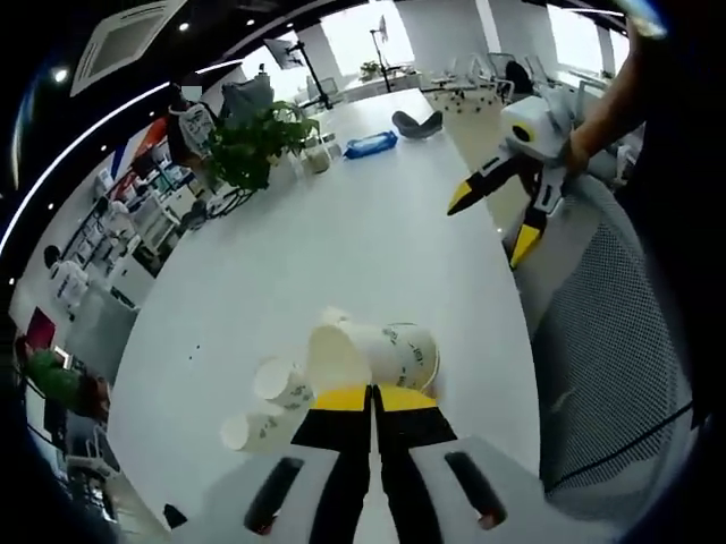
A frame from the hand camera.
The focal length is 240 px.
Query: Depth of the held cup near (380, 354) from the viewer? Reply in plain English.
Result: The held cup near (380, 354) lies at roughly 143 millimetres from the camera.
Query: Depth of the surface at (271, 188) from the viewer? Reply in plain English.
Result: The surface at (271, 188) lies at roughly 766 millimetres from the camera.
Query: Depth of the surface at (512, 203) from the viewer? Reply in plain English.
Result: The surface at (512, 203) lies at roughly 1501 millimetres from the camera.
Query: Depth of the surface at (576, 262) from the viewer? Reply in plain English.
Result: The surface at (576, 262) lies at roughly 248 millimetres from the camera.
